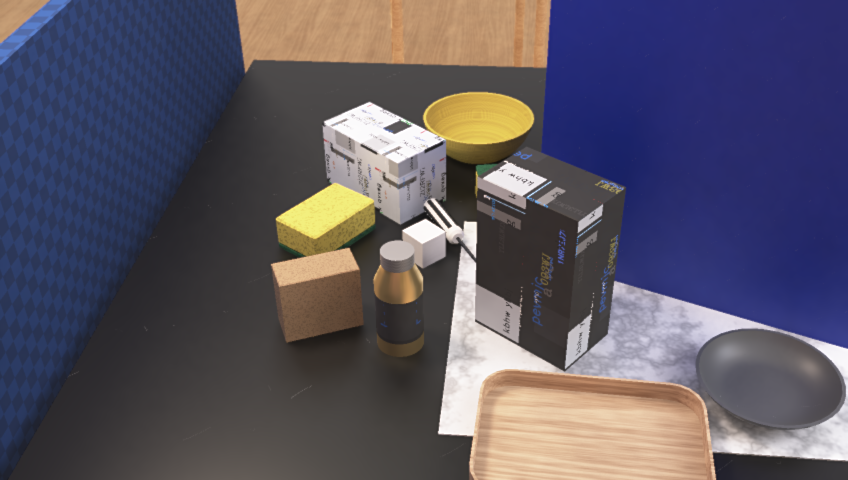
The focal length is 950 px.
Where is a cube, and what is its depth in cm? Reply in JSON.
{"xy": [426, 242], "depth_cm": 95.5}
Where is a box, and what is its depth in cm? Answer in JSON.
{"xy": [318, 294], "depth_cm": 86.0}
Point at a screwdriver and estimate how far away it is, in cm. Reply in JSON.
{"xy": [446, 223], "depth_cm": 100.1}
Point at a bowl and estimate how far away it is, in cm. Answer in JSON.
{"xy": [770, 379], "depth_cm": 82.1}
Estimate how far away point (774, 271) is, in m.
0.853
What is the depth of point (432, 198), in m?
1.041
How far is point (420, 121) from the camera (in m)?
1.231
